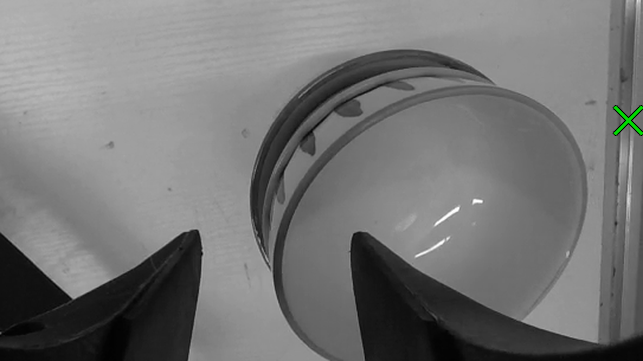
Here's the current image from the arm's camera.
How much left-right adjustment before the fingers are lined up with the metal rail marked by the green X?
right 209mm
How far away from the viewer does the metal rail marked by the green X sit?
274mm
